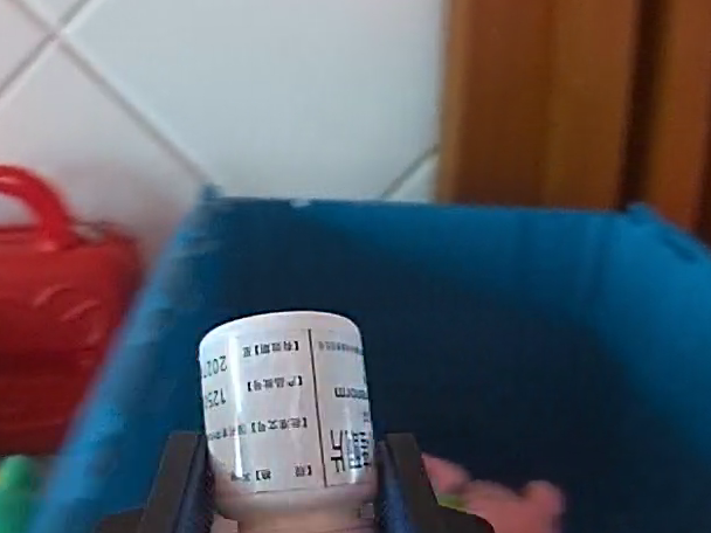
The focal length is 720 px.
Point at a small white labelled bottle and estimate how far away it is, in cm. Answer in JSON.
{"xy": [285, 415], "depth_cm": 11.2}
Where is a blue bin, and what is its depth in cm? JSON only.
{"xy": [543, 310], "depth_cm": 62.5}
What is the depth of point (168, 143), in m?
0.794
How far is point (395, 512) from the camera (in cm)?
10.1
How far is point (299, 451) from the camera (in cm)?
11.1
